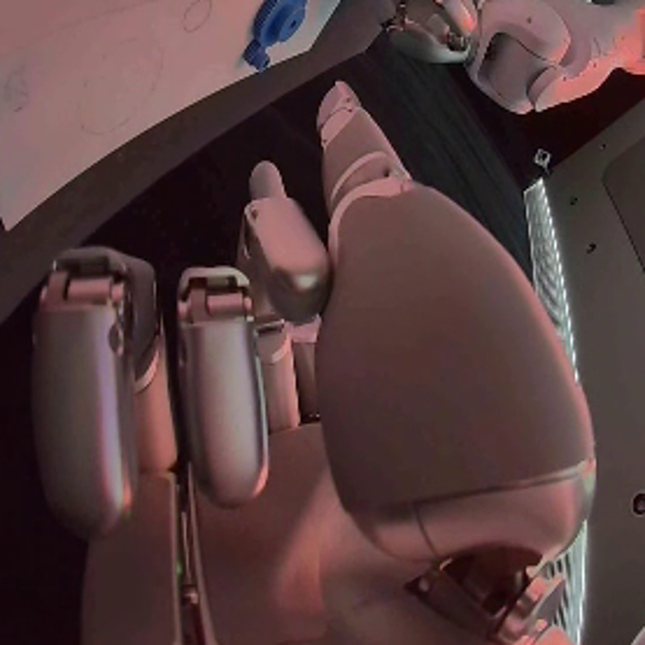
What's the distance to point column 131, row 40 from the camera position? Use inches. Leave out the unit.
5.0
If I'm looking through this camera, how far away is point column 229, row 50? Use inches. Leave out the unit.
8.8
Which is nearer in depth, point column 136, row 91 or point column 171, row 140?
point column 136, row 91
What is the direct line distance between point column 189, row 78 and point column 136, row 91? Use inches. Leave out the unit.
2.3
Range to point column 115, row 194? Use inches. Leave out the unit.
10.2
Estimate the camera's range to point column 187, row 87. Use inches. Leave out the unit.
8.7
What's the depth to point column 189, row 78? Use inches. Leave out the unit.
8.3
